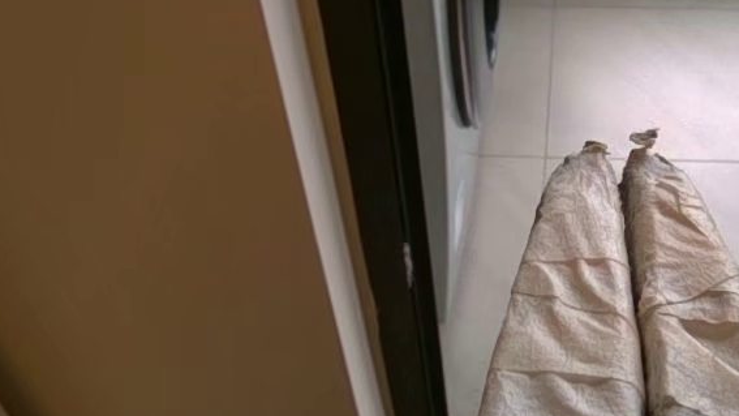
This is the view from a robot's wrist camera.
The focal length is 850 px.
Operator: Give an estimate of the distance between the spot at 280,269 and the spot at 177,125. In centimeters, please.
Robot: Roughly 13.1 centimeters.
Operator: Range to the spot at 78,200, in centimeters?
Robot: Depth: 62.0 centimeters.
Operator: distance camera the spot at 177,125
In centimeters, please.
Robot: It's about 55.8 centimeters away.
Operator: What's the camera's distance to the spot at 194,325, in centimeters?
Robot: Roughly 68.9 centimeters from the viewpoint.
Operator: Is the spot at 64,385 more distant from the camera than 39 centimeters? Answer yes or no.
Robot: yes
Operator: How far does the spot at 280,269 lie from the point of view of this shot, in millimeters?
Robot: Its depth is about 629 millimeters.
